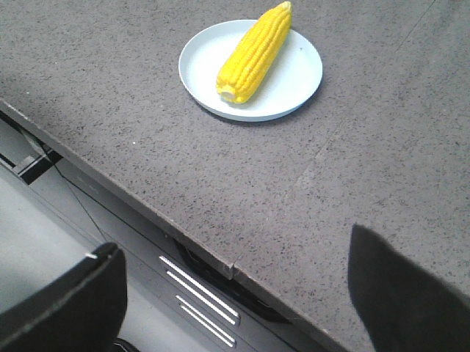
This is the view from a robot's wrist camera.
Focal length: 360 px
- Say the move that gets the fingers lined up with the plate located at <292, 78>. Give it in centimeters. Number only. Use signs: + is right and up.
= (7.3, 1.3)
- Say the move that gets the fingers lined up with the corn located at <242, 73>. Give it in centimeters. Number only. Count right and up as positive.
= (0.6, 2.6)
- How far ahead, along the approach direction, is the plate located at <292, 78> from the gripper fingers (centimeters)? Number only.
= 39.1
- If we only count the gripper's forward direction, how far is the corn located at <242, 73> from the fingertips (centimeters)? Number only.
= 33.2
